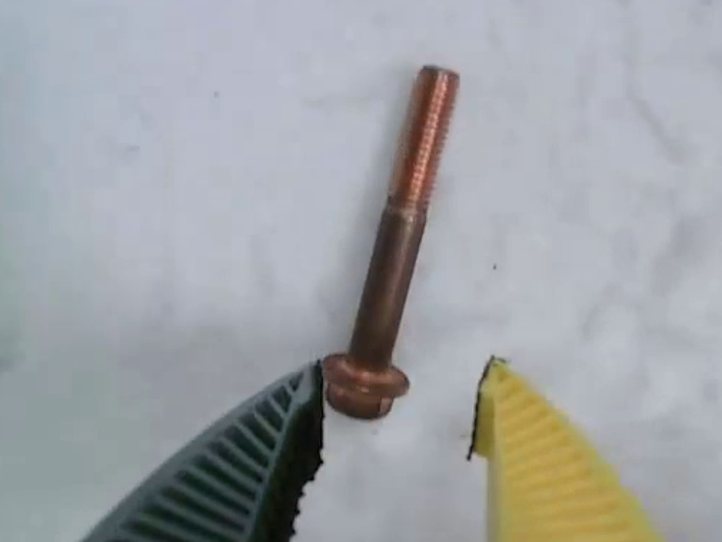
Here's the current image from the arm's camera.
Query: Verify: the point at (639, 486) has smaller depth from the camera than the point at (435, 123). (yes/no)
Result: no
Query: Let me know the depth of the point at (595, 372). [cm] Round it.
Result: 16 centimeters.
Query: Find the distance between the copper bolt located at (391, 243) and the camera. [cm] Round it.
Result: I'd say 15 centimeters.
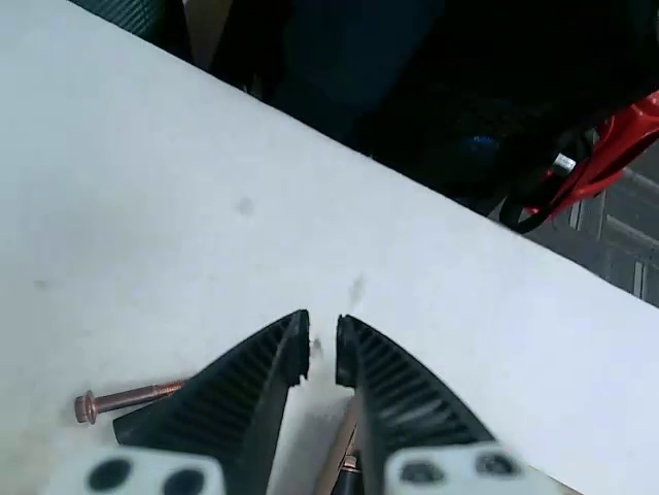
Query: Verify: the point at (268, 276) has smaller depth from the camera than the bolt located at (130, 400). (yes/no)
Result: no
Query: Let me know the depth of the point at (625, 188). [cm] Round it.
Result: 156 centimeters.
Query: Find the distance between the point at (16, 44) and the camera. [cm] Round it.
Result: I'd say 36 centimeters.
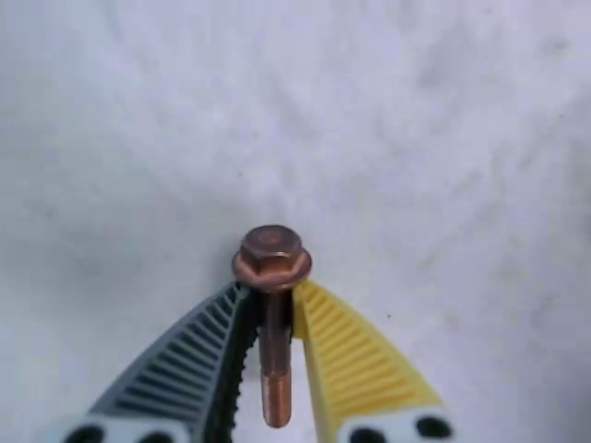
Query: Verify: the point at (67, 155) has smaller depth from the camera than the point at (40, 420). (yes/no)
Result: yes
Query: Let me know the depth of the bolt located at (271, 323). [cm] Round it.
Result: 12 centimeters.
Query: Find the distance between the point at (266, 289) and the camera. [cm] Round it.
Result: I'd say 11 centimeters.
